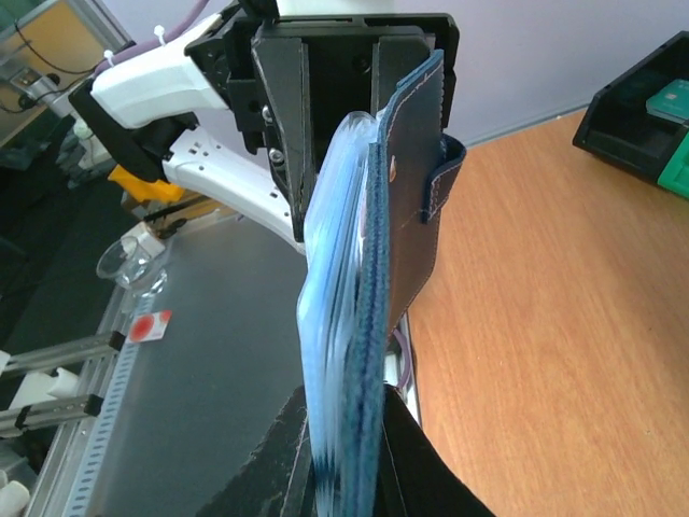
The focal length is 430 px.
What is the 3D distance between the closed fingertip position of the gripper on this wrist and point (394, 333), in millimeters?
437

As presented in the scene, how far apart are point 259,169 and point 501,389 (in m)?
0.357

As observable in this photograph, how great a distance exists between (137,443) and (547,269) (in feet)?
1.965

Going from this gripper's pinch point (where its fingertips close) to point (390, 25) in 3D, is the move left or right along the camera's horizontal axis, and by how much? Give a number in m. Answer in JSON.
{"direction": "right", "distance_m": 0.020}

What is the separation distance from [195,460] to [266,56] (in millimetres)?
536

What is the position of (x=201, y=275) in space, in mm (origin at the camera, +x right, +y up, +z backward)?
(-253, -36, -768)

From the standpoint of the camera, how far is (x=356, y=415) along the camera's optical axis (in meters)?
0.059

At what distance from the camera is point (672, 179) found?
0.466m

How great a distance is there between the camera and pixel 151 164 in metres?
0.465

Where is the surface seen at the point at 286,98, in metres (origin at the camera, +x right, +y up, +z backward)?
(-0.020, 0.056, -0.152)

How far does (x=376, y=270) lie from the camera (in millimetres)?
65

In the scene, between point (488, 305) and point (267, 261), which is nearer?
point (488, 305)

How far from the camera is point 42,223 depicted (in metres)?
3.459

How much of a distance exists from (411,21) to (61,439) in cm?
78.0

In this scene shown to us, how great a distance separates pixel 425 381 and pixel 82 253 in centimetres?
300.9

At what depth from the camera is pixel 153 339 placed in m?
0.714

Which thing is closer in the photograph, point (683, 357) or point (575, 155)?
point (683, 357)

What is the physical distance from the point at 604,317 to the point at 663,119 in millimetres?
308

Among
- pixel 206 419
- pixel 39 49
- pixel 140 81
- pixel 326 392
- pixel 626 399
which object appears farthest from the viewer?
pixel 39 49

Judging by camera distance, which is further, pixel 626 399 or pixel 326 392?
pixel 626 399

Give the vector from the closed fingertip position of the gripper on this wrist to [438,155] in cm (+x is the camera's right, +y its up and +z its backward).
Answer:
(2.8, 6.3, -3.0)

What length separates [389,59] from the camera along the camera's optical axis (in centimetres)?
15.7

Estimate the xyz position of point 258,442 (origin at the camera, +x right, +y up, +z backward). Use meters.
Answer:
(-0.102, -0.230, -0.520)

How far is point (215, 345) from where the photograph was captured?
25.56 inches

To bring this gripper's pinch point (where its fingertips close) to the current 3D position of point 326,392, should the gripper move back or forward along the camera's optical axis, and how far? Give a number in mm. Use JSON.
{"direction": "back", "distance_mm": 32}

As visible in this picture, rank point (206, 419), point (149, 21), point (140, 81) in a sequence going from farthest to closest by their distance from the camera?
1. point (149, 21)
2. point (206, 419)
3. point (140, 81)

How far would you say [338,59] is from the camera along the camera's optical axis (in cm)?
17.1
